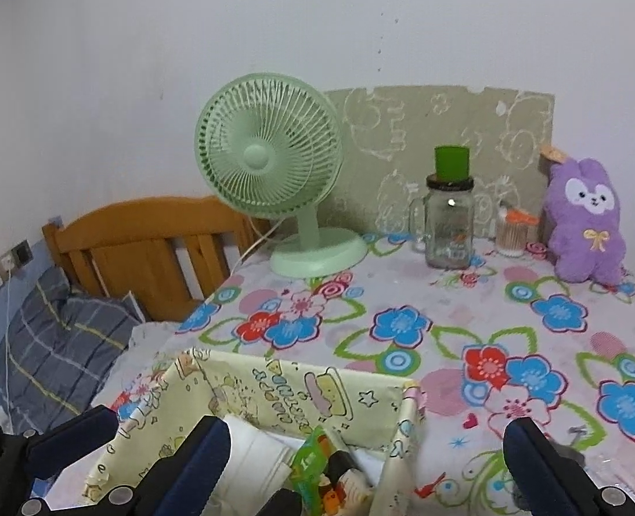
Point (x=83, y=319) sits 89 cm from the camera.
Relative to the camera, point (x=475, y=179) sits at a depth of 59 cm.
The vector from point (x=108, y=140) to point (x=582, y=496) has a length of 108 cm.
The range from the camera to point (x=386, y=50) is 54 cm.
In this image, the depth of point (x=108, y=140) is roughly 83 cm.
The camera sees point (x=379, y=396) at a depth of 23 cm.
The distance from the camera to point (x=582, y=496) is 5 cm.
